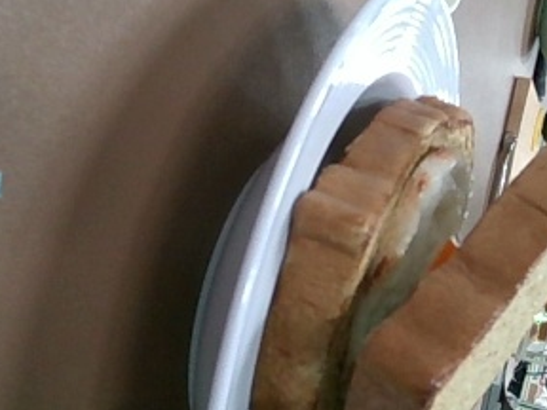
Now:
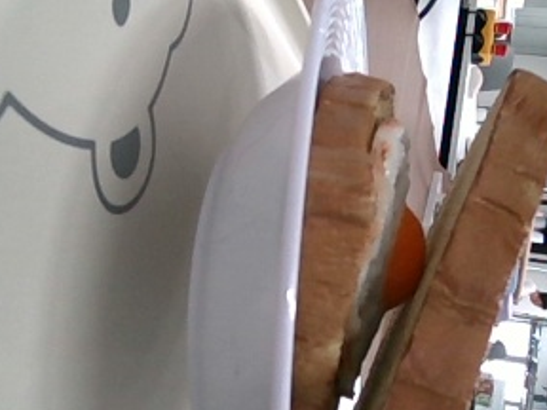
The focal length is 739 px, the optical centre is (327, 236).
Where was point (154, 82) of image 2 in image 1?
out of view
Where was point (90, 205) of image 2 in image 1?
out of view
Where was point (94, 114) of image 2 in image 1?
out of view
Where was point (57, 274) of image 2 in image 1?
out of view
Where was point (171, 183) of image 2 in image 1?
out of view
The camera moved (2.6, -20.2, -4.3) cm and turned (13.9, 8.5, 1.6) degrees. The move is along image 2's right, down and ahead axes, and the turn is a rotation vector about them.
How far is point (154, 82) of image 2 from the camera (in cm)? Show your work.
Same point in image 1: out of view, so can't triangulate
Depth by eye ≈ 21.2 cm
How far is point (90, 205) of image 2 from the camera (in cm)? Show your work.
Same point in image 1: out of view, so can't triangulate
Depth by eye ≈ 18.6 cm
